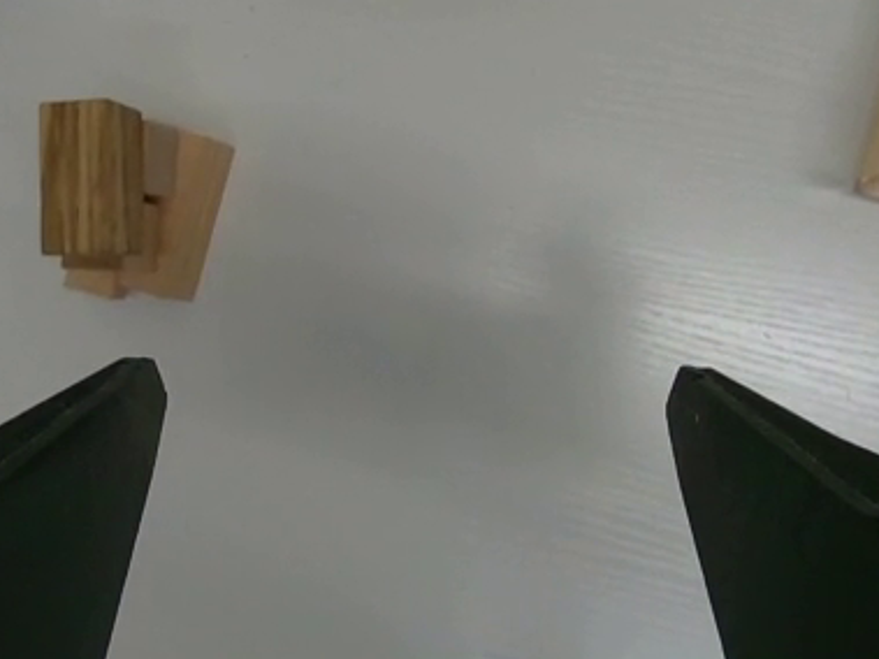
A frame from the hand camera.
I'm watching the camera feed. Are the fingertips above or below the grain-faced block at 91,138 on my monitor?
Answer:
below
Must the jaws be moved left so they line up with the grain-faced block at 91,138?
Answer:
yes
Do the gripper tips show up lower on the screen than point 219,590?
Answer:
no
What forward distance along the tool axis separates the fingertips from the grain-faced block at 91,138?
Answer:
about 7.1 inches
